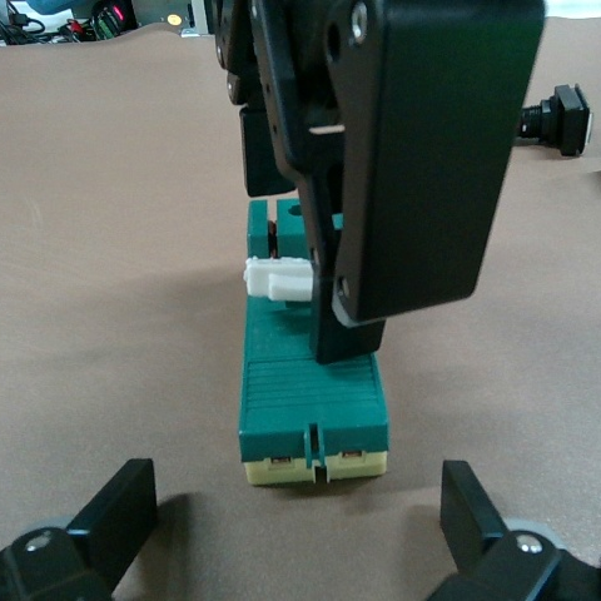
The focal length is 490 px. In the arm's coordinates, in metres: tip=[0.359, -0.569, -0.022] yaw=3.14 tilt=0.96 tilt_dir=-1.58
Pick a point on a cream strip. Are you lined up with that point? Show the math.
Cream strip: pixel (278, 473)
Where the gripper would land if lowered vertically: (300, 489)
Error right in the picture ~ -0.005 m
Error up in the picture ~ -0.005 m (measured in the arm's xy plane; from this camera angle, the point appears above the landing spot)
Picture right, in the arm's axes = (cos(yaw), sin(yaw)) = (cos(3.14), sin(3.14)) = (-1.000, 0.002)
Picture up, in the arm's axes = (-sin(yaw), cos(yaw)) = (-0.002, -1.000)
Move = error right * picture right + error up * picture up = -0.005 * (-1.000, 0.002) + (-0.005) * (-0.002, -1.000) = (0.005, 0.005) m
New position = tip + move = (0.359, -0.569) + (0.005, 0.005) = (0.364, -0.564) m
Distance to move = sqrt(0.005**2 + 0.005**2) = 0.007 m
Lined up (within 0.02 m)? 0.007 < 0.02, so yes
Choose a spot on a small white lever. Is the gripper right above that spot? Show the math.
Small white lever: pixel (276, 278)
Where the gripper would land if lowered vertically: (300, 489)
Error right in the picture ~ -0.005 m
Error up in the picture ~ 0.036 m
Picture right, in the arm's axes = (cos(yaw), sin(yaw)) = (cos(3.14), sin(3.14)) = (-1.000, 0.002)
Picture up, in the arm's axes = (-sin(yaw), cos(yaw)) = (-0.002, -1.000)
Move = error right * picture right + error up * picture up = -0.005 * (-1.000, 0.002) + 0.036 * (-0.002, -1.000) = (0.005, -0.036) m
New position = tip + move = (0.359, -0.569) + (0.005, -0.036) = (0.364, -0.605) m
Distance to move = sqrt(0.005**2 + (-0.036)**2) = 0.036 m
Lined up (within 0.02 m)? 0.036 >= 0.02, so no
